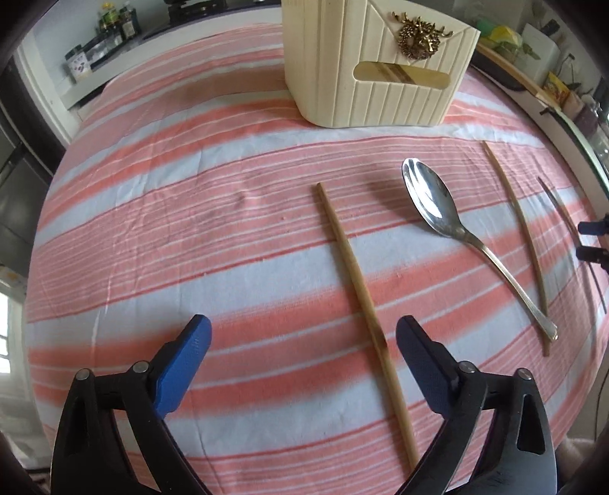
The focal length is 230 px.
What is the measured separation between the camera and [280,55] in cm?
25.6

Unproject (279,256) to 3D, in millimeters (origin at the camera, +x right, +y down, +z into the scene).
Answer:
(-13, 3, 134)

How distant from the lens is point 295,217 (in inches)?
5.68

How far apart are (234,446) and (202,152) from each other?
207mm

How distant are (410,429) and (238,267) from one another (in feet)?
0.453

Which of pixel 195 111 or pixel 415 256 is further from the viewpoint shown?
pixel 195 111

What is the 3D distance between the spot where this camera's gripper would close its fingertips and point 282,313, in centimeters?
1.4

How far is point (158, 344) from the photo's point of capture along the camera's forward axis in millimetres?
112

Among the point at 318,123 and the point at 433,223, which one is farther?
the point at 318,123

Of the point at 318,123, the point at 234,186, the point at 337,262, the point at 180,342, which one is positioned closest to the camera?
the point at 180,342

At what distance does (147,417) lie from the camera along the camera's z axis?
43 mm

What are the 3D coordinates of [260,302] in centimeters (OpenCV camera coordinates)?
(-2.3, 2.7, 12.4)

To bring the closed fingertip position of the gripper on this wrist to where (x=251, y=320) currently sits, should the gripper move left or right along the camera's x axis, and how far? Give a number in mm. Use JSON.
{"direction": "left", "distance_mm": 27}

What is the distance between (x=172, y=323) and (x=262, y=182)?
108 millimetres

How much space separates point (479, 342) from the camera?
0.365 feet

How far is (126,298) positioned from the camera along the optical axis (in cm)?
12.1

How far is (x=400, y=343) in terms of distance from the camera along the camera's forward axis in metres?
0.103

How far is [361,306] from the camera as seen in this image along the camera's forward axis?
4.87 inches

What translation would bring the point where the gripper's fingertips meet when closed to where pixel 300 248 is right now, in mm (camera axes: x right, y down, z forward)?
(-1, -37, 6)

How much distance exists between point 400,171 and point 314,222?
0.270 ft

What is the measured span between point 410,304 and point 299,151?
13.2cm

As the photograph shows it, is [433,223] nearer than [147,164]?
Yes

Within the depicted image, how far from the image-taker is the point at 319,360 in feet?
0.367

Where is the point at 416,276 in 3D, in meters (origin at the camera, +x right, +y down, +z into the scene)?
(0.069, 0.015, 0.130)

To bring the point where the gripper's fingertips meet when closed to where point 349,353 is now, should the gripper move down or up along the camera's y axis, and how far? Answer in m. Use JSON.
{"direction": "down", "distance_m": 0.018}

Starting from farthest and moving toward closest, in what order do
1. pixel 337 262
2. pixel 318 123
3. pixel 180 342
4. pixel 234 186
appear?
pixel 318 123 → pixel 234 186 → pixel 337 262 → pixel 180 342

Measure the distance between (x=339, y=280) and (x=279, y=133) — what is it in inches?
5.08
